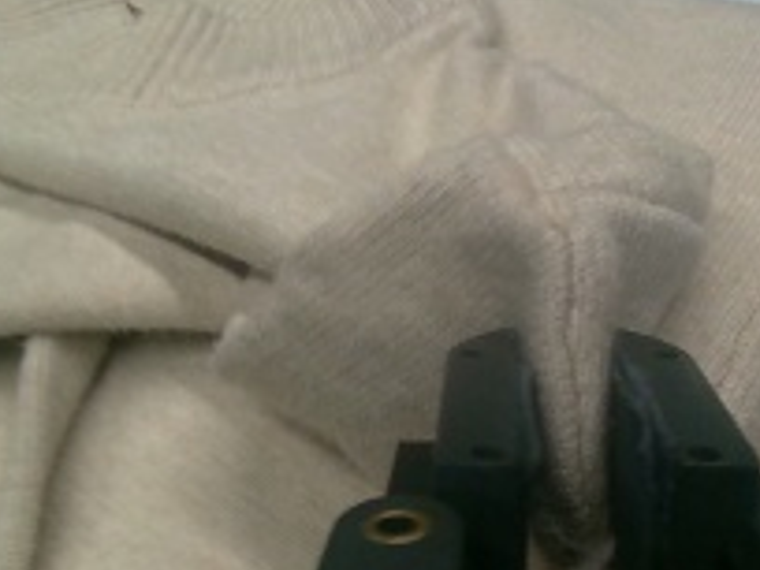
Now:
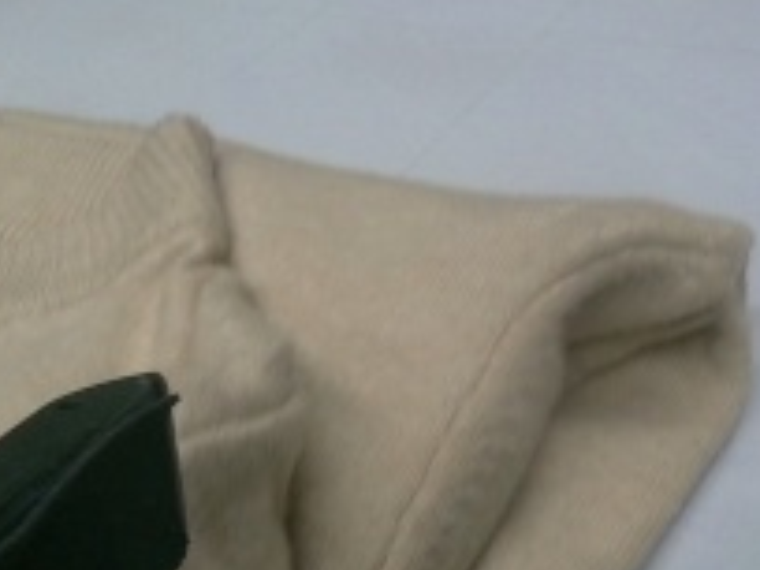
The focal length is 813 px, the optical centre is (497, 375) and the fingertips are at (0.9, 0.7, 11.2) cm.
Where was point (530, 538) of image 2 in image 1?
out of view
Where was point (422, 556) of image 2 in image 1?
out of view
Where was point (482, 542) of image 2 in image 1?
out of view
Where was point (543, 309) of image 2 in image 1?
out of view
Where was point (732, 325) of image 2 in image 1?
out of view
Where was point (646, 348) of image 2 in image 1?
out of view
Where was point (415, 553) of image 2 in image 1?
[759, 374]
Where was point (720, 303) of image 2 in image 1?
out of view
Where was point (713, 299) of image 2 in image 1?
out of view
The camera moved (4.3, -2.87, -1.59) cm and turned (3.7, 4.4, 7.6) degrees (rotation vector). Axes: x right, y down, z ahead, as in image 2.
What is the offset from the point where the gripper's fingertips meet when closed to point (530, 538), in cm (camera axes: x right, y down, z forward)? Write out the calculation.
Match in image 1: out of view, so can't triangulate
Estimated depth ≈ 15.9 cm
Right of the camera = (x - centre x) · depth / focal length = (530 - 497) · 15.9 / 813 = 0.6 cm
Down from the camera = (y - centre y) · depth / focal length = (538 - 375) · 15.9 / 813 = 3.2 cm
Offset = (right, down, depth) - fingertips = (0.6, 3.2, 15.9) - (0.9, 0.7, 11.2) = (-0.3, 2.5, 4.7) cm
Between the fingers? no
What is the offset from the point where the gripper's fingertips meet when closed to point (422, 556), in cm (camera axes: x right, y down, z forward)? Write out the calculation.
Match in image 1: out of view, so can't triangulate
Estimated depth ≈ 14.2 cm
Right of the camera = (x - centre x) · depth / focal length = (422 - 497) · 14.2 / 813 = -1.3 cm
Down from the camera = (y - centre y) · depth / focal length = (556 - 375) · 14.2 / 813 = 3.2 cm
Offset = (right, down, depth) - fingertips = (-1.3, 3.2, 14.2) - (0.9, 0.7, 11.2) = (-2.2, 2.5, 3.0) cm
Between the fingers? no
